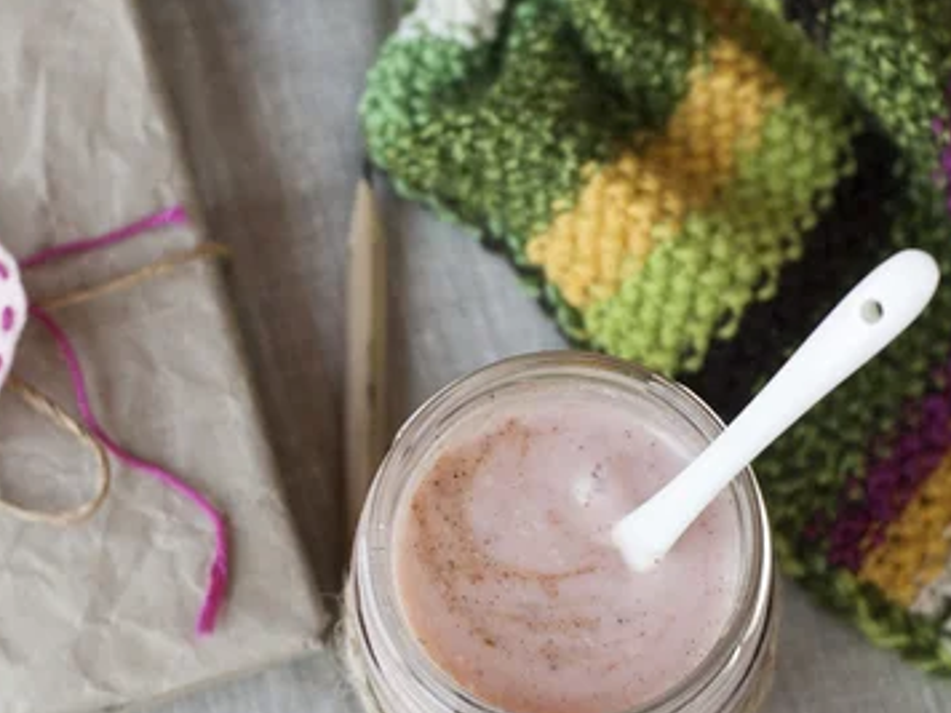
Q: Report the point-to-point distance between the white plastic spoon seen at 784,401 and the jar rim seen at 410,468.
A: 1.5 in
B: 2.9 in
C: 0.7 in
A: B
Q: Out of the surface at 941,695 and the jar rim, which is closer in?
A: the surface at 941,695
B: the jar rim
A: B
Q: The surface at 784,1 to the wooden stick seen at 364,353, how far?
A: 4.4 in
B: 9.6 in
C: 0.9 in
D: 2.0 in
A: A
Q: How far is the white plastic spoon from me, looking through this camera?
A: 17.6 in
B: 31.1 in
A: A
Q: Measure the surface at 909,618 to the pink ribbon seen at 97,425, straight line.
A: 3.5 in
B: 12.1 in
C: 6.5 in
A: C
Q: Work out how far the pink ribbon is from the camera's viewpoint.
A: 11.3 in
B: 5.9 in
C: 41.4 in
D: 21.6 in
A: D
Q: Next, the distance between the surface at 391,380 and the surface at 941,695.
A: 5.1 in
B: 2.7 in
A: A
